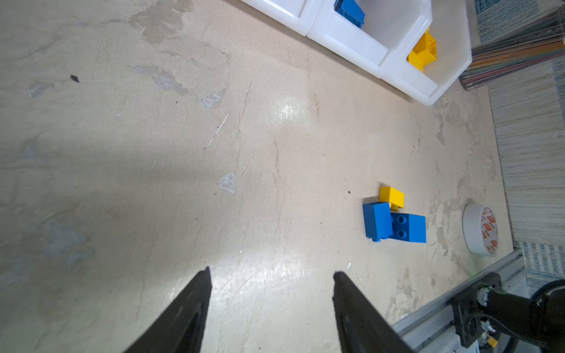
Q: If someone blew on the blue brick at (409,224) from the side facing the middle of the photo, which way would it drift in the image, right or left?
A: right
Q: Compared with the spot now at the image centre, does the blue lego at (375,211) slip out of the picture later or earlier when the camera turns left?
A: earlier
